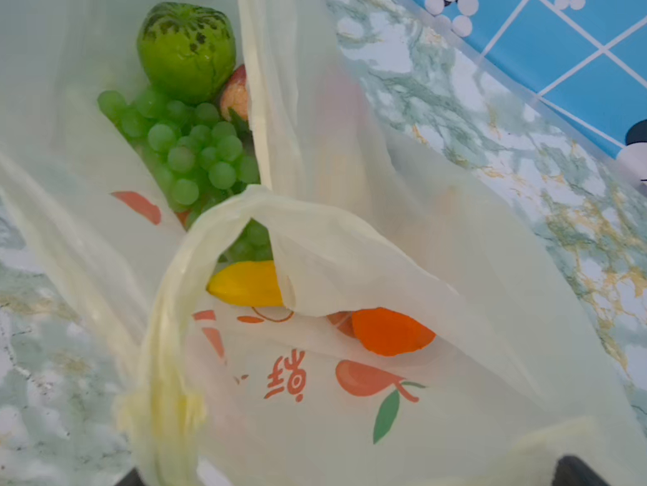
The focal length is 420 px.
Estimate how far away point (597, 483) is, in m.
0.084
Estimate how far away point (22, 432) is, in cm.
26.2
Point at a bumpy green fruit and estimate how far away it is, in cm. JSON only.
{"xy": [186, 35], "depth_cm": 30.3}
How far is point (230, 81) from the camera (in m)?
0.323
